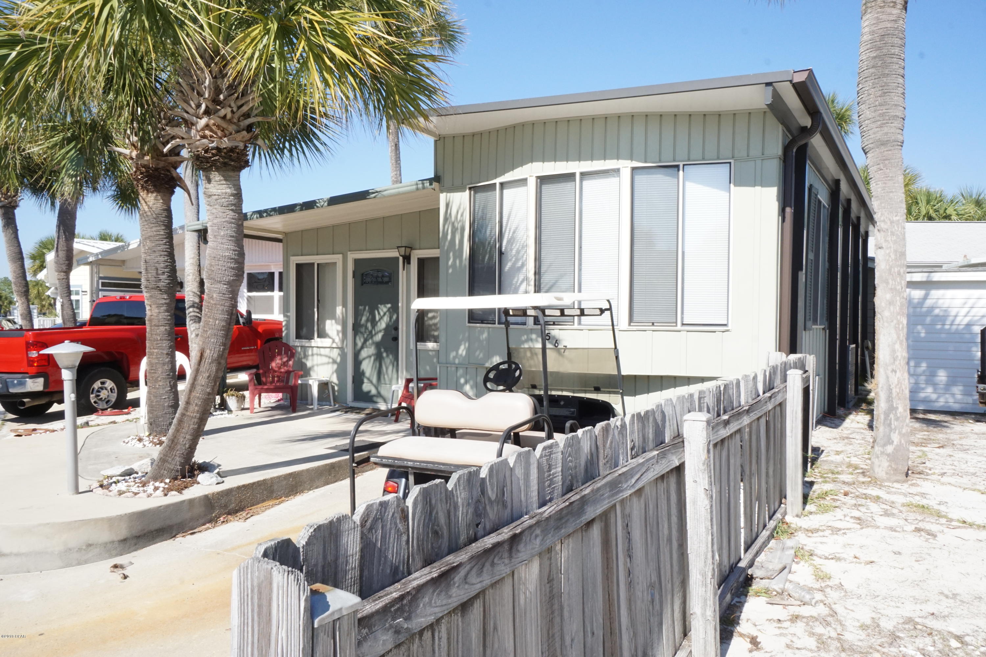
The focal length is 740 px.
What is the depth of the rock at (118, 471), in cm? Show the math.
Endpoints: (101, 472), (135, 470)
Real size ≈ 26.9 cm
Size in pixels = √((135 − 101)² + (472 − 470)²) = 34 px
Distance from the camera = focal length × real size / size in pixels = 740 × 26.9 / 34 = 585.5 cm
